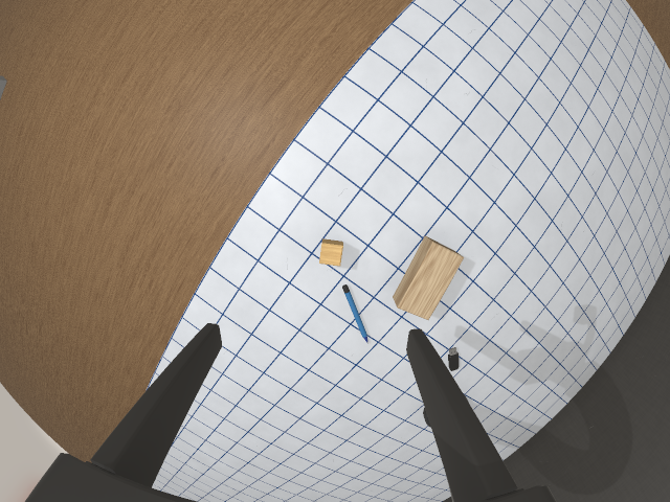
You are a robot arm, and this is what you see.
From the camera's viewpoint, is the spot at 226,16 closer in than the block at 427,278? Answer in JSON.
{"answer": false}

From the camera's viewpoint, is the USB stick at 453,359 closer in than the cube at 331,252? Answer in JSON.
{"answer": false}

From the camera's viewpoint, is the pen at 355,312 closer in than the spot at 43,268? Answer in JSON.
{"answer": true}

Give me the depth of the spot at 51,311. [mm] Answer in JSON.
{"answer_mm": 1463}

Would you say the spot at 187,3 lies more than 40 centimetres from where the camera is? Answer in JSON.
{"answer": true}

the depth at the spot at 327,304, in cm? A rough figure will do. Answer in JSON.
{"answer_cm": 43}

